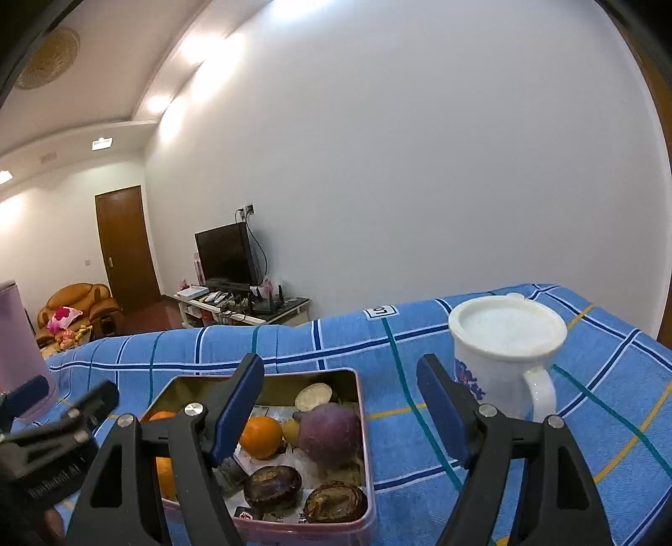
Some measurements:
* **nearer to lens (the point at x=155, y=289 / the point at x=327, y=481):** the point at x=327, y=481
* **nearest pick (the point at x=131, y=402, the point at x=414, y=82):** the point at x=131, y=402
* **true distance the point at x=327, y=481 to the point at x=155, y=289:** 4711 mm
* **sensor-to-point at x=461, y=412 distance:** 71 mm
